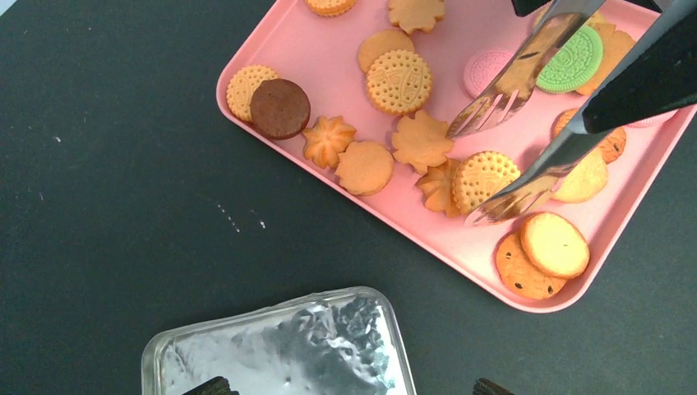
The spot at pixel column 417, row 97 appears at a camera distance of 0.257 meters.
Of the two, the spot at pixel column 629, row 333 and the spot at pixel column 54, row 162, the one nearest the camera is the spot at pixel column 629, row 333.
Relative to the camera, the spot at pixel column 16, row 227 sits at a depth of 0.317 meters.
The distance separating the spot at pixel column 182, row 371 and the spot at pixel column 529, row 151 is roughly 0.289 meters.
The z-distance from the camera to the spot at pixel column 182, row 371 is 0.254 meters.
